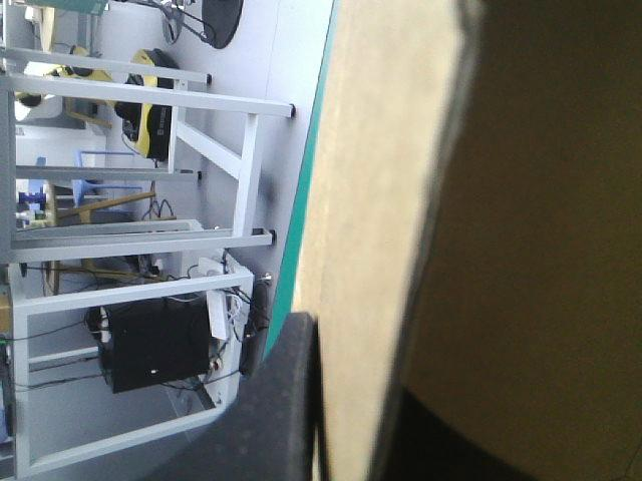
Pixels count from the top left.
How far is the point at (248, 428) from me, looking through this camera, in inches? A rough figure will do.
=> 3 inches.
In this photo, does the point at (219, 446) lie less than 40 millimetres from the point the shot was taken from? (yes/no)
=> No.
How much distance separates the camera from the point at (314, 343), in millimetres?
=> 99 millimetres.
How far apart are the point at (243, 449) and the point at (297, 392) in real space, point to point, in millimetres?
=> 17 millimetres.
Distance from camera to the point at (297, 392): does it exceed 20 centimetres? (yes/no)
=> No.
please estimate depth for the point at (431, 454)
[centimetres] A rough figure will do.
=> 6 centimetres.
